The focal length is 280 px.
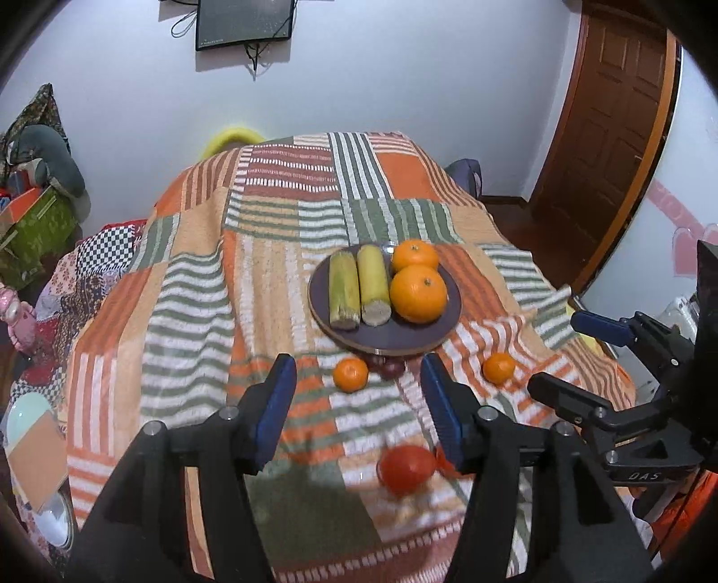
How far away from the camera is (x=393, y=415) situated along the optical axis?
24.1 centimetres

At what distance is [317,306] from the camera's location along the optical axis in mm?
316

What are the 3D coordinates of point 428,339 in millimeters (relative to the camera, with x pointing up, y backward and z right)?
(-55, -296, 75)

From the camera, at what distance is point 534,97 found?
1.272 metres

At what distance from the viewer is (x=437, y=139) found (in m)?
1.386

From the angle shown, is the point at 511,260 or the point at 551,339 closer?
the point at 551,339

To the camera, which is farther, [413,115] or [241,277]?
[413,115]

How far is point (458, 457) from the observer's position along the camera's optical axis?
0.201ft

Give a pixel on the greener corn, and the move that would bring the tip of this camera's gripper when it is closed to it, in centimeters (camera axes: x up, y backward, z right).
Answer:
(343,291), offset (3.3, -17.1, -1.8)

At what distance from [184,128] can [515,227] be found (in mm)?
2103

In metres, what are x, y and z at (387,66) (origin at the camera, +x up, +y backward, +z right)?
(1.060, -0.992, 0.125)

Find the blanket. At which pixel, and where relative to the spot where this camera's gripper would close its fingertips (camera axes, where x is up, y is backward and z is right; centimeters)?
(189,287), offset (3.7, -18.7, -22.8)

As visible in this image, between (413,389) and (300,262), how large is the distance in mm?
227

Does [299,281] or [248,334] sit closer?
[248,334]

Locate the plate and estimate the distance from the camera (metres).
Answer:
(451, 314), 0.325 metres

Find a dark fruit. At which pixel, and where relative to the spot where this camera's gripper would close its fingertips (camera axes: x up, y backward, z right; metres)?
(391, 367), offset (-0.044, -0.143, 0.032)

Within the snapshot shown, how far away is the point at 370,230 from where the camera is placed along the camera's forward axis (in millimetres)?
456

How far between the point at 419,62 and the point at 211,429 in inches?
60.54

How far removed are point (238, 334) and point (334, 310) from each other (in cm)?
11.7

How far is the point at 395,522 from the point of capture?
0.521ft

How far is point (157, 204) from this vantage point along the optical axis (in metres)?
0.442
